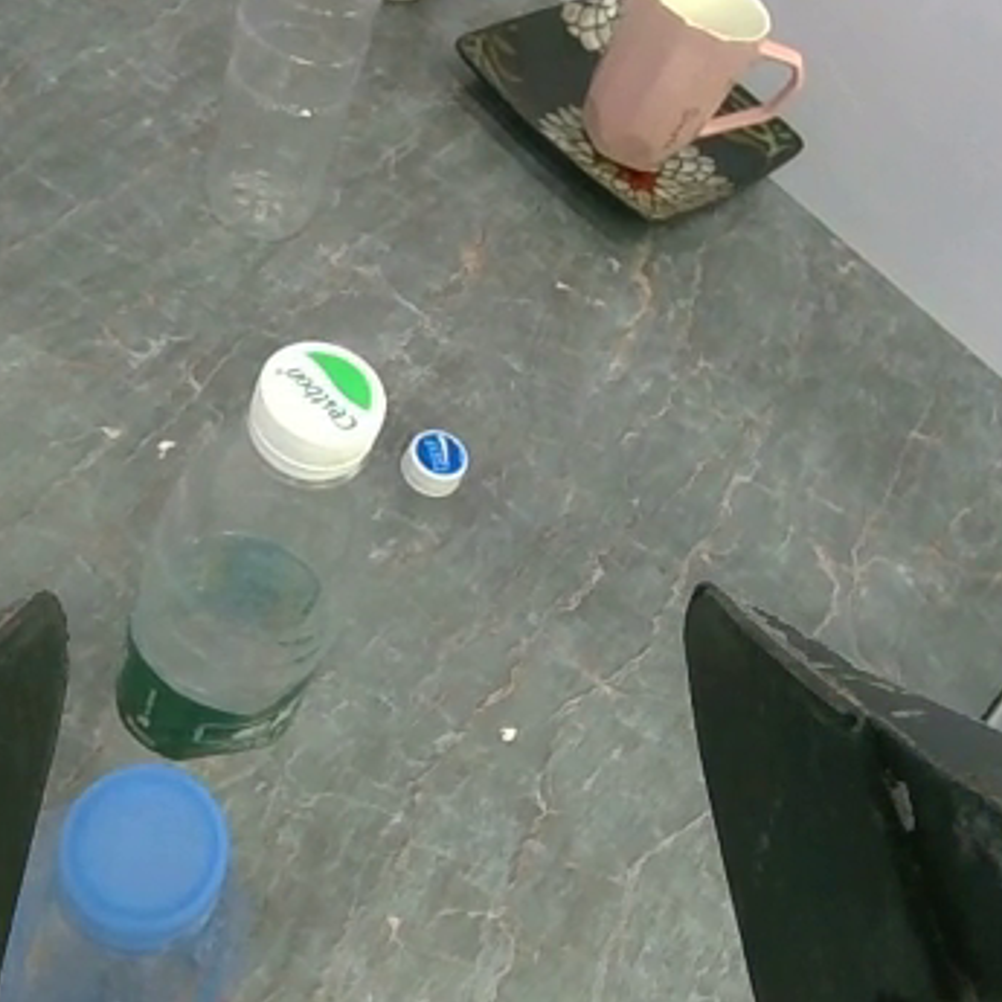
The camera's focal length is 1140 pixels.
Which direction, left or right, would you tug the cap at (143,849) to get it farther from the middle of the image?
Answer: Left.
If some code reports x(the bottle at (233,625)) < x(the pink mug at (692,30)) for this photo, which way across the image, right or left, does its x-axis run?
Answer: Right.
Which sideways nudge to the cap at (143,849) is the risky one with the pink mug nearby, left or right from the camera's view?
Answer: Right.
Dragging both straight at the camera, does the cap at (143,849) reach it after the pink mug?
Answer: No.
